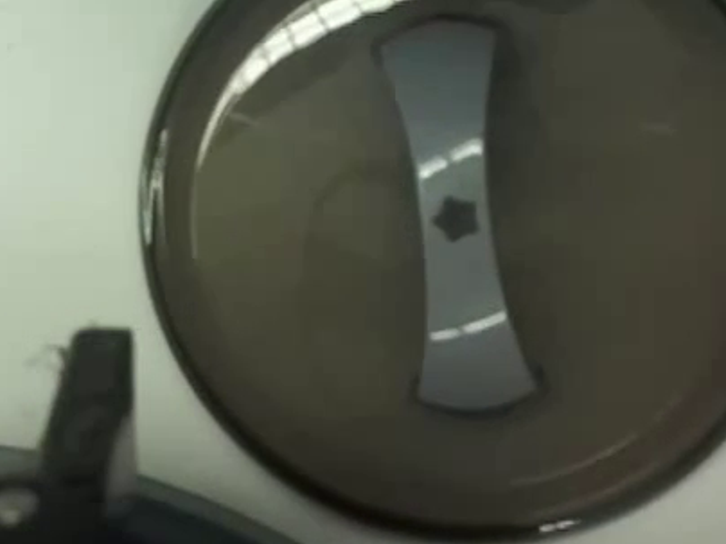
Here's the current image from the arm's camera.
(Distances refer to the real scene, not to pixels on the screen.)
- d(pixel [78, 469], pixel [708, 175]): 13.4 cm
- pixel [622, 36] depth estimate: 22.3 cm
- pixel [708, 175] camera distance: 22.3 cm
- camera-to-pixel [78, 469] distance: 12.4 cm
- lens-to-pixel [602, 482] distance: 22.7 cm
